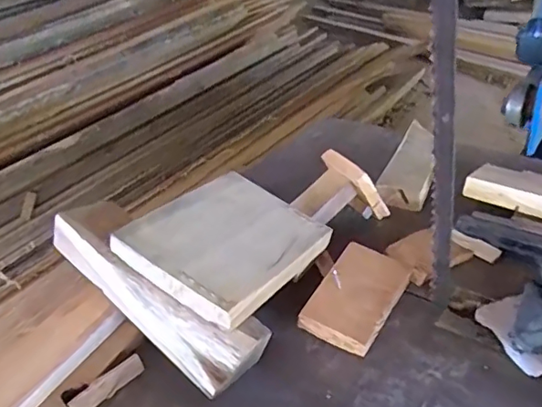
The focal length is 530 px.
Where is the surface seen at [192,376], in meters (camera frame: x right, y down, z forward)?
(-0.064, 0.143, 0.440)

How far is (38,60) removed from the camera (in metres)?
1.526

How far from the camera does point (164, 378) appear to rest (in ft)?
1.557

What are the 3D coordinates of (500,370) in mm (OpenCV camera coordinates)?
(193, 140, 448)

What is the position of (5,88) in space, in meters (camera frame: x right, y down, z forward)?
(-0.721, -0.314, 1.446)

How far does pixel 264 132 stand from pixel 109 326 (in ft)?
4.905

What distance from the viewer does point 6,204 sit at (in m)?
1.393

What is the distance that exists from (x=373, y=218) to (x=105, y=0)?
1.370m

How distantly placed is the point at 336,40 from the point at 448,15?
208.1 cm

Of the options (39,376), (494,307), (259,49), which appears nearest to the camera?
(39,376)

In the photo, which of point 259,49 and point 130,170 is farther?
point 259,49

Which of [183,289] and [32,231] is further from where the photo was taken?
[32,231]

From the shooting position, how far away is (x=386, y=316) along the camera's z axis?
1.622 ft

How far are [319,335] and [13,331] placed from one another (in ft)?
0.955

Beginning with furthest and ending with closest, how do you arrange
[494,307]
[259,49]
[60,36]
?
[259,49] > [60,36] > [494,307]

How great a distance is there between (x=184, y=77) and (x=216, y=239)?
1272 millimetres

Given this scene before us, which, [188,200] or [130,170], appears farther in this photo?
[130,170]

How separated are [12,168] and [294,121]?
1.008 metres

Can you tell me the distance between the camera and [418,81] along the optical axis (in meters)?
2.677

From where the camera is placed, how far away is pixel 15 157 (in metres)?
1.444

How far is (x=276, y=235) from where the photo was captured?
53.4 cm

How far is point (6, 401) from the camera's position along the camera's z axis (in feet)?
1.419

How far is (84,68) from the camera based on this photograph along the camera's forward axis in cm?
158.9
